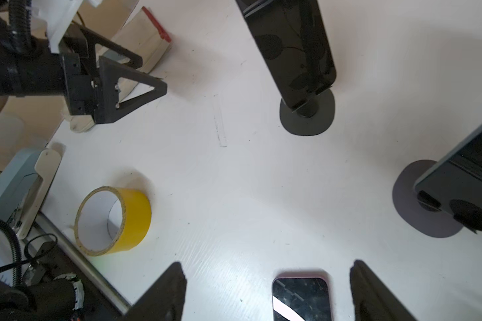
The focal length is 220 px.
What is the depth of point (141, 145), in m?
0.382
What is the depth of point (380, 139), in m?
0.298
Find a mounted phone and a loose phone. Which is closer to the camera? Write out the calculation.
Mounted phone: pixel (285, 30), depth ≈ 22.0 cm
Loose phone: pixel (303, 315), depth ≈ 26.7 cm
Comparison: 22.0 < 26.7
Closer to the camera: mounted phone
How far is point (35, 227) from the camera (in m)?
0.397
